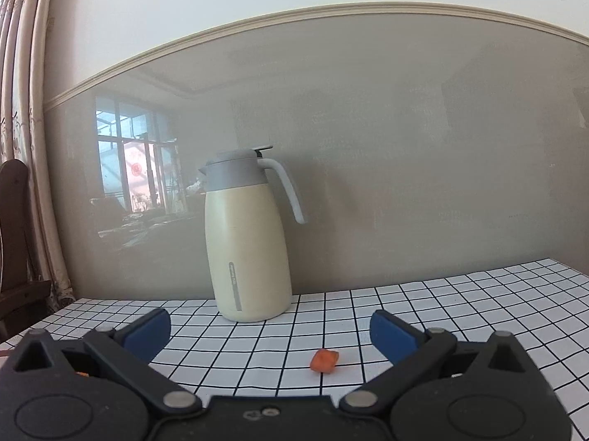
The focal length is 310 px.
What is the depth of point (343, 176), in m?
0.549
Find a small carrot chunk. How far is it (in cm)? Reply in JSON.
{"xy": [323, 361], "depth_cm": 31.5}
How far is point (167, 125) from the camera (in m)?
0.594
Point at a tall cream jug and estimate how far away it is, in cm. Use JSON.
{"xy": [245, 242], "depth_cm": 46.1}
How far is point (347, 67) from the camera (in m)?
0.509
